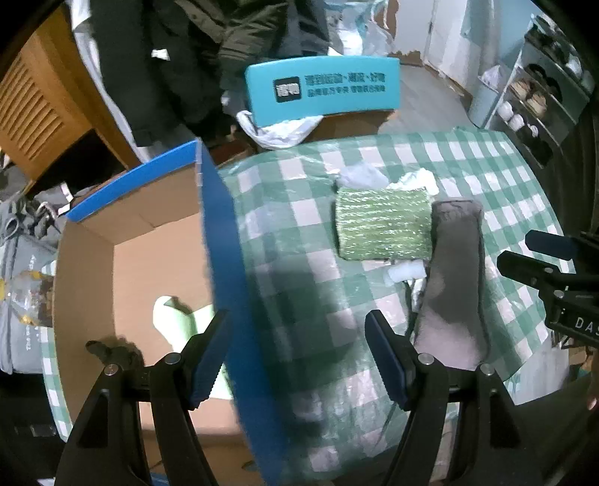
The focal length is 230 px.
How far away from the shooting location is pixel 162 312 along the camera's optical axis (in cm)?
21.4

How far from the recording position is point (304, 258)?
24.9 cm

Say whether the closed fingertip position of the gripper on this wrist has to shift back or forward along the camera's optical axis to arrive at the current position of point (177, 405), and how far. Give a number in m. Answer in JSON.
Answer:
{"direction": "back", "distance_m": 0.081}

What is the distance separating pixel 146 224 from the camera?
26.5cm

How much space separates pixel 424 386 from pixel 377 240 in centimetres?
18.2

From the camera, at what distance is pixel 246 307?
212 millimetres

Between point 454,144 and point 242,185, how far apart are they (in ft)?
1.210

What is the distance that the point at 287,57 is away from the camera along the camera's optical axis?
351 mm

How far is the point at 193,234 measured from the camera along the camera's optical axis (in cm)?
27.4

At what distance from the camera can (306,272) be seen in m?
0.243

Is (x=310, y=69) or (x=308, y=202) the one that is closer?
(x=308, y=202)

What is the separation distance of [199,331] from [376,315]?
0.199 metres

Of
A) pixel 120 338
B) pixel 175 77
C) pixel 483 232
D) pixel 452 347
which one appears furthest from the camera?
pixel 175 77

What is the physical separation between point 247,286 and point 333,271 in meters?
0.094

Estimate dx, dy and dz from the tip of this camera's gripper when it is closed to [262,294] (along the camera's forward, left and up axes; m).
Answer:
(0.105, 0.037, -0.010)

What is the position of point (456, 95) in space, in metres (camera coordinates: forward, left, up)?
(1.002, -1.075, 1.064)

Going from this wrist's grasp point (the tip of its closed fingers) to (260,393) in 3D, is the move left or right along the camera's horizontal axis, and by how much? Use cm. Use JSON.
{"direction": "left", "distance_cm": 3.0}

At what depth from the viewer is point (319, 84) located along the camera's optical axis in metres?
0.366

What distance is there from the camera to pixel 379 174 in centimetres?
24.4

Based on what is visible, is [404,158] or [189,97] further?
[189,97]

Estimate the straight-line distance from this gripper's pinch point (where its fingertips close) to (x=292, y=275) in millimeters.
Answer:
111

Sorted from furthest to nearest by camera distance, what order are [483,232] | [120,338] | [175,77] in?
[175,77]
[483,232]
[120,338]

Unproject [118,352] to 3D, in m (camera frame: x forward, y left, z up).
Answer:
(0.195, 0.218, -0.123)

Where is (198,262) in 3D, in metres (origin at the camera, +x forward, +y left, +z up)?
(0.261, 0.121, -0.013)

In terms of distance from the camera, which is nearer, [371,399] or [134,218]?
[371,399]

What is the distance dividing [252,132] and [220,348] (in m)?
0.437

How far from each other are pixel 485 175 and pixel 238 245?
0.429 meters
